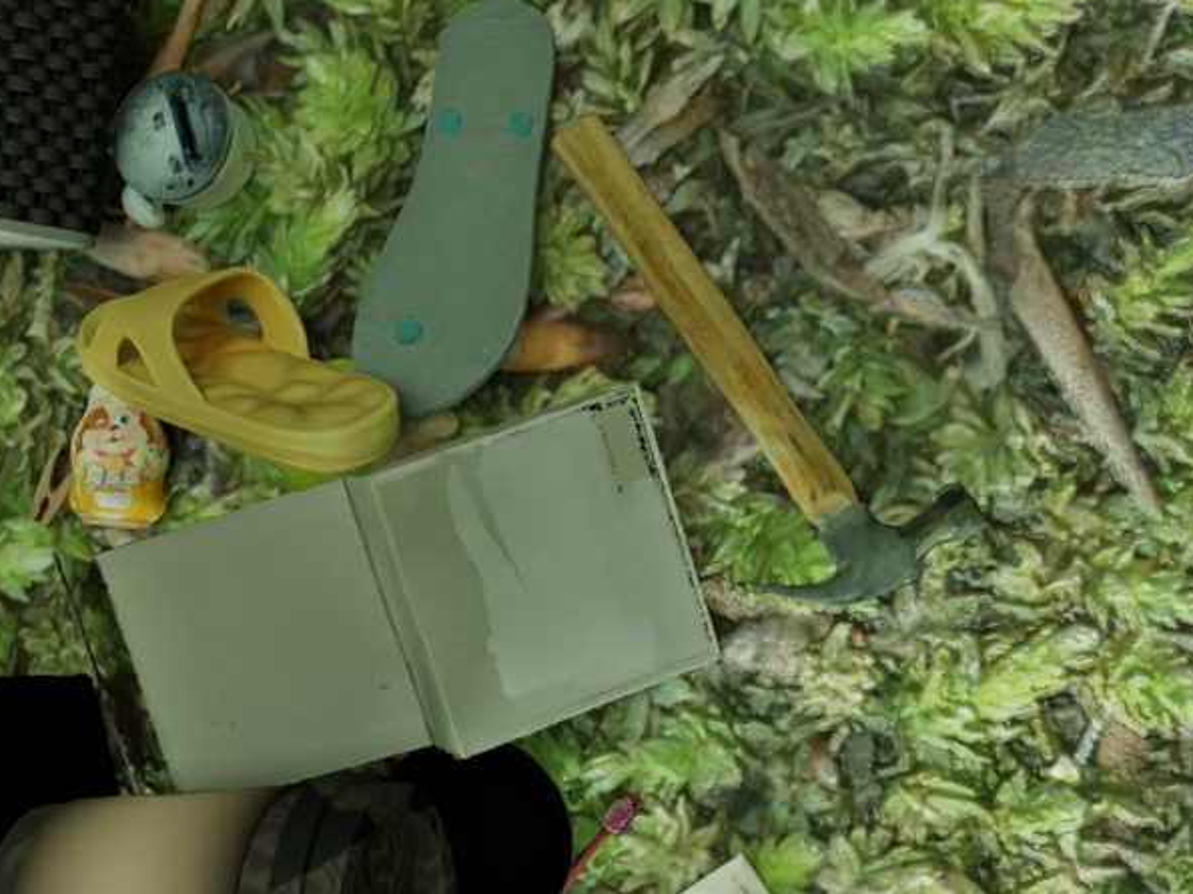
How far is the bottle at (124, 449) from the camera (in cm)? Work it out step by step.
Edges: (105, 390), (105, 529)
Real span across the line of sight: about 9.0 cm
Apparent span = 529 - 390 = 139 px
Focal length: about 1840 px
Distance = focal length * real span / apparent span = 1840 * 9.0 / 139 = 119.1 cm
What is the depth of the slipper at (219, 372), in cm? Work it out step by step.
Edges: (88, 315), (398, 438)
Real span across the line of sight: about 19.9 cm
Apparent span = sqrt((398 - 88)^2 + (438 - 315)^2) = 334 px
Distance = focal length * real span / apparent span = 1840 * 19.9 / 334 = 109.6 cm
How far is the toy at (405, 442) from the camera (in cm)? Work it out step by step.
Edges: (324, 364), (457, 433)
Real span across the line of sight: about 9.2 cm
Apparent span = sqrt((457 - 324)^2 + (433 - 364)^2) = 150 px
Distance = focal length * real span / apparent span = 1840 * 9.2 / 150 = 112.9 cm
